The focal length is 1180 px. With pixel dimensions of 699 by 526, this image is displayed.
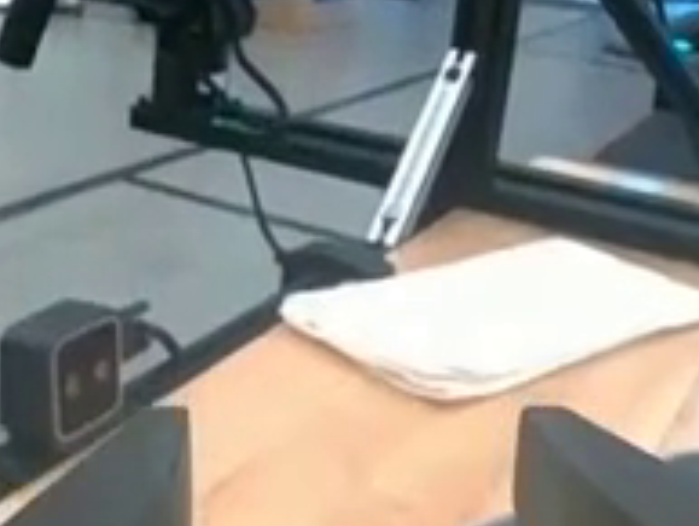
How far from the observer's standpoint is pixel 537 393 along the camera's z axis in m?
0.576

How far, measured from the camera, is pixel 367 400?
0.545m

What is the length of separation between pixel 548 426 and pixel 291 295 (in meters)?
0.524

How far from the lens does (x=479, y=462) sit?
1.651ft

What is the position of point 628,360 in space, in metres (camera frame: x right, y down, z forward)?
(0.143, 0.051, 0.626)

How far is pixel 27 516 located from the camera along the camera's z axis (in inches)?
3.11

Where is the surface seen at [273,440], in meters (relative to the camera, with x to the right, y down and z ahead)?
(-0.033, 0.075, 0.502)

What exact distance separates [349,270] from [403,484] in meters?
0.231

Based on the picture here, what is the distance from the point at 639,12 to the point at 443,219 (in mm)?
185

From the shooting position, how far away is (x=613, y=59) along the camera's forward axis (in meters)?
0.906

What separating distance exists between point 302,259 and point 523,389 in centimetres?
18.2

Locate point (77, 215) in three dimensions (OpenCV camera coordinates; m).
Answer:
(-0.702, -0.121, 2.981)

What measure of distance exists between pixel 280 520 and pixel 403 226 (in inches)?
13.61

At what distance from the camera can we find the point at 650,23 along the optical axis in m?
0.771

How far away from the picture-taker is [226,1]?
2.819ft

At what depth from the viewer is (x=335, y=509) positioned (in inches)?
17.96

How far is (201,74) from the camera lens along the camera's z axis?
92.8cm
